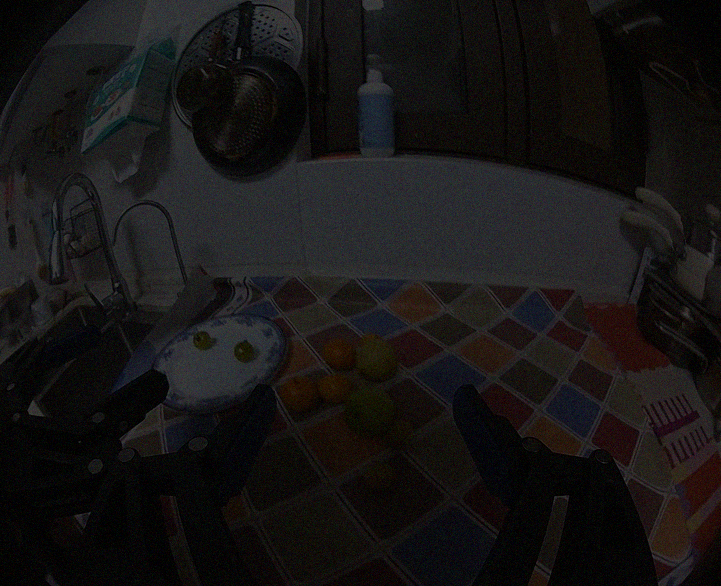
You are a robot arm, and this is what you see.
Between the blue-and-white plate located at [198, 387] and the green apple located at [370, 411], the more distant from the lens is the blue-and-white plate.
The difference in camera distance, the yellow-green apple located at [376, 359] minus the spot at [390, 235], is -0.150 m.
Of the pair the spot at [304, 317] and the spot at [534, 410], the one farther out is the spot at [304, 317].
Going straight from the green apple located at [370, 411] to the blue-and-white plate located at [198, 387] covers 0.233 m.
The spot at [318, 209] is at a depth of 0.449 m.
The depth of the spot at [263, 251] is 0.504 m.
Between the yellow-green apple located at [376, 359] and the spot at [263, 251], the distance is 0.331 m.
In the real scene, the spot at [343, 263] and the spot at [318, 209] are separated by 0.107 m, point to point.
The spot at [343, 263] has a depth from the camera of 0.496 m.
